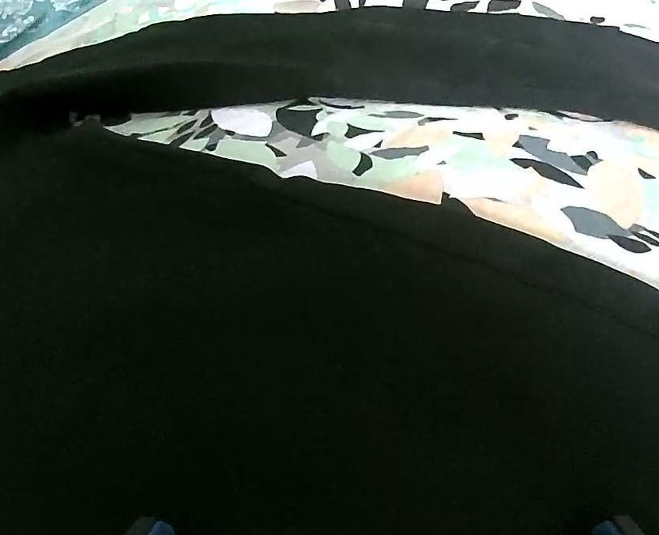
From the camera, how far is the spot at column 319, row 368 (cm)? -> 12.7cm
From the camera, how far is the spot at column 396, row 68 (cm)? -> 26.9cm
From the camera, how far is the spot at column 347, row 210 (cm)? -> 16.3cm
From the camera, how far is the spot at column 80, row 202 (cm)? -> 19.8cm
